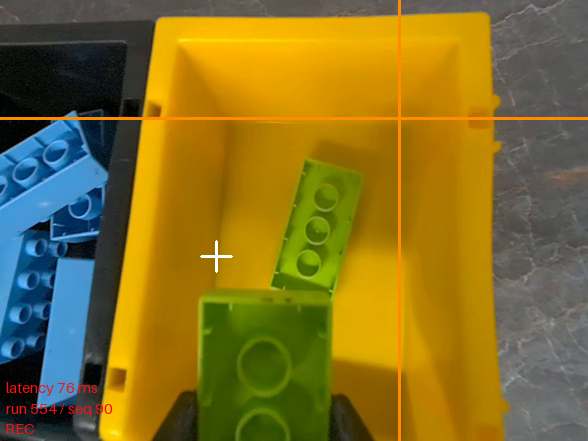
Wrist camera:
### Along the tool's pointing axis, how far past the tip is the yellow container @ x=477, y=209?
1.5 inches

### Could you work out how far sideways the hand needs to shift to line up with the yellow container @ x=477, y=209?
right by 2.6 inches

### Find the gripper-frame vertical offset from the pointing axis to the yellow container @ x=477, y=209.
up by 1.3 inches

